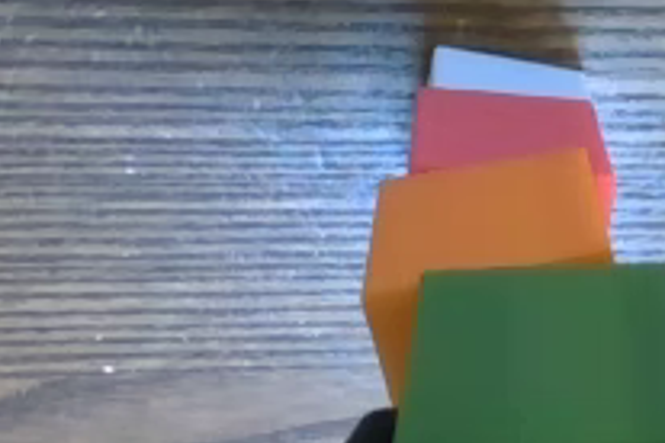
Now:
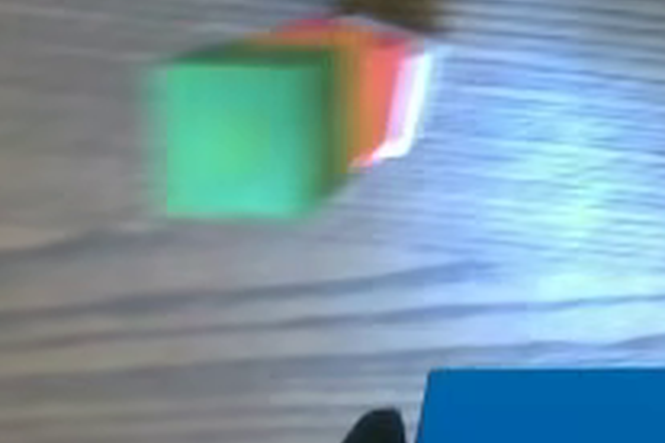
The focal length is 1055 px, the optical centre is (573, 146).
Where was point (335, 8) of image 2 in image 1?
[410, 42]
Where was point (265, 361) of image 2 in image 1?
out of view
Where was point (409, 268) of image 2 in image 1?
hidden
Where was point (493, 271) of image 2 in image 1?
hidden
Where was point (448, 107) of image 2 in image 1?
hidden
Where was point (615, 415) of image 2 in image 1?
on the gripper
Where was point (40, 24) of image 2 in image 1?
out of view
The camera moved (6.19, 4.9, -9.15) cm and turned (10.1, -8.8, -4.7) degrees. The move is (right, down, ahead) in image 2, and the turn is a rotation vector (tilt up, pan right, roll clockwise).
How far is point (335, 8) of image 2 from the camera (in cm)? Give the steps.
Same point in image 1: (410, 42)
Lens distortion: small
Corrected for the turn = (410, 42) rotated by (-10.1, 8.8, 4.7) degrees = (575, 223)
Parallax in x = 575 - 335 = 240 px
Pixels from centre = 575 - 573 = 2 px
Depth = (focal length × move right - pixels from centre × move ahead) / parallax = (1055 × 6.19 - 2 × (-9.15)) / 240 = (6530.45 - (-18.3)) / 240 = 6548.75 / 240 = 27.3 cm
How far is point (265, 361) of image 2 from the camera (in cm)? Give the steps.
Same point in image 1: out of view, so can't triangulate
Estimated depth ≈ 29.7 cm
